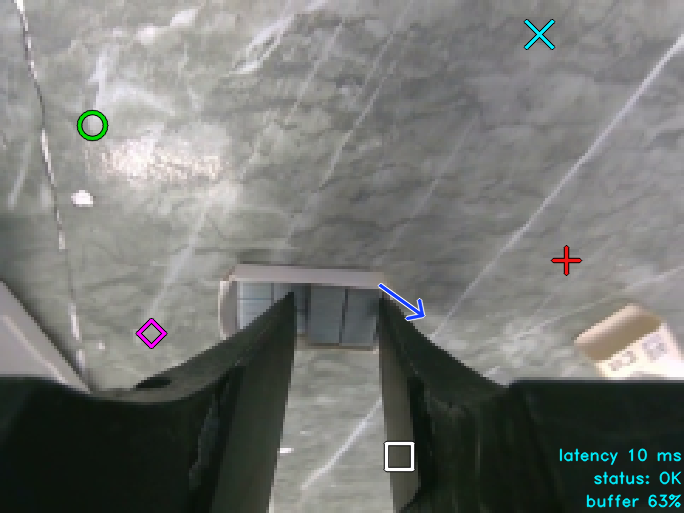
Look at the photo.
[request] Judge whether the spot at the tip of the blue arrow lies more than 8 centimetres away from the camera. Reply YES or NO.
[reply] YES
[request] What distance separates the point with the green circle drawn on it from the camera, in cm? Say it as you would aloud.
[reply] thirteen centimetres
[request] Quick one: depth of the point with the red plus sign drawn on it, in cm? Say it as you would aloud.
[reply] seventeen centimetres
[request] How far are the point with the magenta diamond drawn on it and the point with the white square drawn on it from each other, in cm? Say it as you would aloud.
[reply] twelve centimetres
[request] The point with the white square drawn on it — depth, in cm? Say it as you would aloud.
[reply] eight centimetres
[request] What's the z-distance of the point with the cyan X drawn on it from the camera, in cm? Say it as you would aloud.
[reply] thirteen centimetres
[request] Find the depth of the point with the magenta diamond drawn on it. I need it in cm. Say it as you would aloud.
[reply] sixteen centimetres
